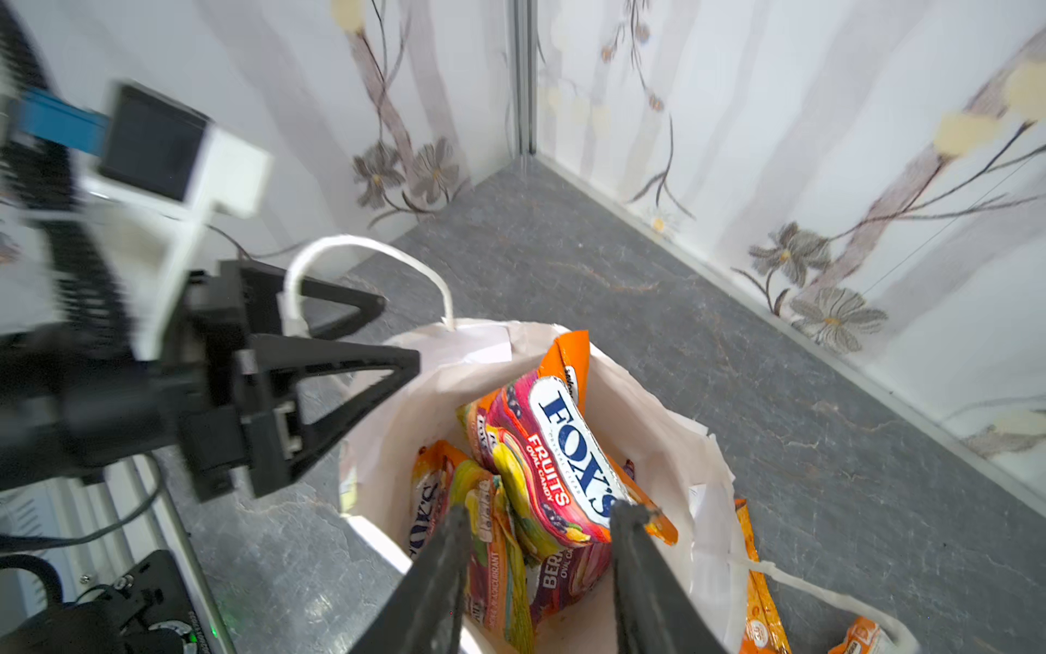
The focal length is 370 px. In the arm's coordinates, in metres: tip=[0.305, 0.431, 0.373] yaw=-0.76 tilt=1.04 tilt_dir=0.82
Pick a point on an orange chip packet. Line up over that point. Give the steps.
Orange chip packet: pixel (757, 628)
Spot straight below the gripper: (537, 554)
Error right in the picture: about 0.207 m
Error up in the picture: about -0.055 m
Picture right, in the arm's axes = (cos(yaw), sin(yaw)) = (cos(-0.76), sin(-0.76)) = (0.725, -0.689)
Picture up, in the arm's axes = (-sin(yaw), cos(yaw)) = (0.689, 0.725)
Move = error right * picture right + error up * picture up = 0.207 * (0.725, -0.689) + (-0.055) * (0.689, 0.725) = (0.112, -0.182) m
New position = tip + move = (0.305, 0.431) + (0.112, -0.182) = (0.417, 0.249) m
Distance to move = sqrt(0.112^2 + (-0.182)^2) = 0.214 m
Lined up already (within 0.02 m)? 0.214 >= 0.02, so no
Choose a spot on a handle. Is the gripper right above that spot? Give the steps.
Handle: pixel (292, 287)
Spot straight below the gripper: (537, 554)
Error right in the picture: about -0.145 m
Error up in the picture: about 0.125 m
Picture right, in the arm's axes = (cos(yaw), sin(yaw)) = (cos(-0.76), sin(-0.76)) = (0.725, -0.689)
Picture up, in the arm's axes = (-sin(yaw), cos(yaw)) = (0.689, 0.725)
Move = error right * picture right + error up * picture up = -0.145 * (0.725, -0.689) + 0.125 * (0.689, 0.725) = (-0.019, 0.191) m
New position = tip + move = (0.305, 0.431) + (-0.019, 0.191) = (0.286, 0.622) m
Distance to move = sqrt((-0.019)^2 + 0.191^2) = 0.192 m
Lined up (within 0.02 m)? 0.192 >= 0.02, so no
